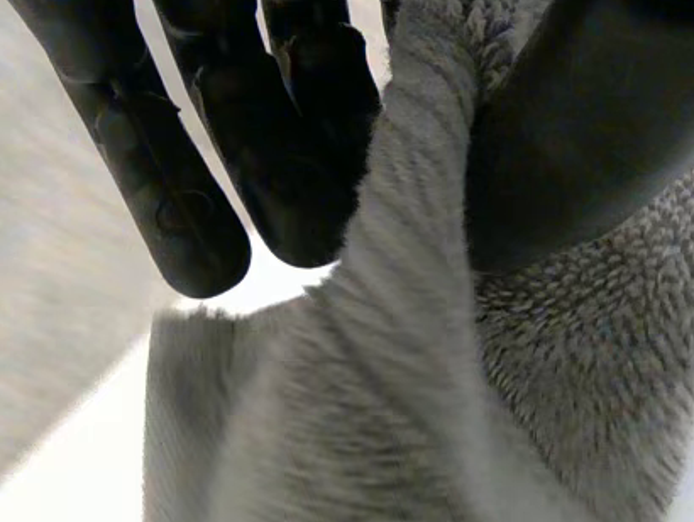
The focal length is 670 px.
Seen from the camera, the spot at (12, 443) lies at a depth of 26 inches.
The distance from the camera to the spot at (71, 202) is 26 inches.
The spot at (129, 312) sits 28 inches from the camera.
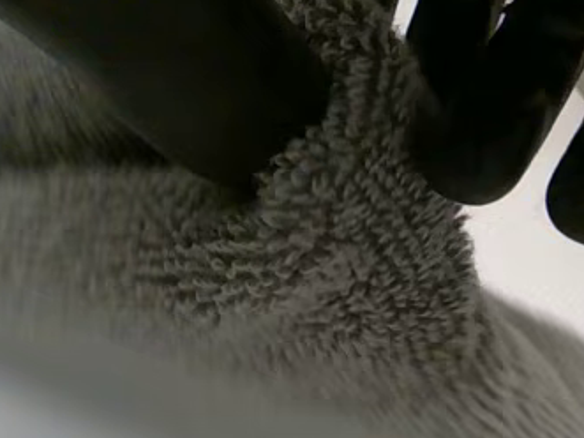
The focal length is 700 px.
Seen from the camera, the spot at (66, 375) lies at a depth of 8 inches.
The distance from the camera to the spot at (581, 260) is 17 inches.
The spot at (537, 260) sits 16 inches from the camera.
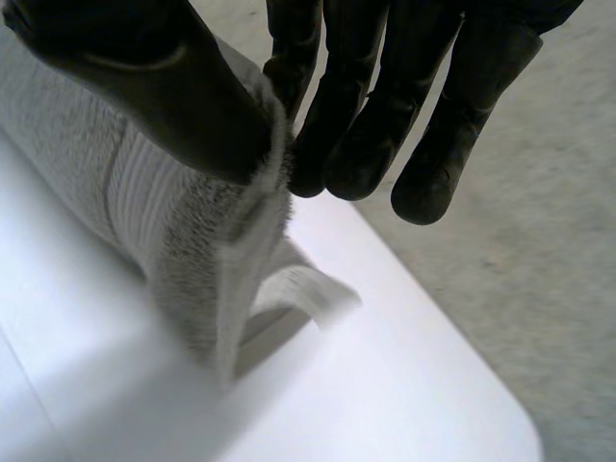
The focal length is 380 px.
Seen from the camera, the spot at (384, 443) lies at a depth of 13 inches.
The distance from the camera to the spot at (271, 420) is 11 inches.
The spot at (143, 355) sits 10 inches from the camera.
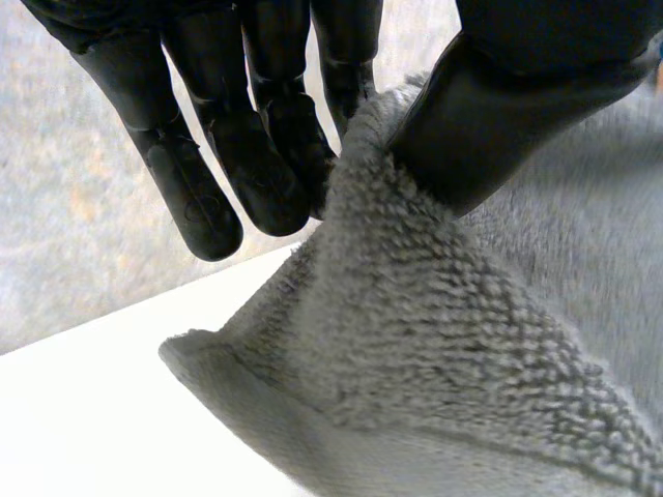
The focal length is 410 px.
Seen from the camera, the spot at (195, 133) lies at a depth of 23 inches.
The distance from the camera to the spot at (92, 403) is 14 inches.
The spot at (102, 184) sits 21 inches from the camera.
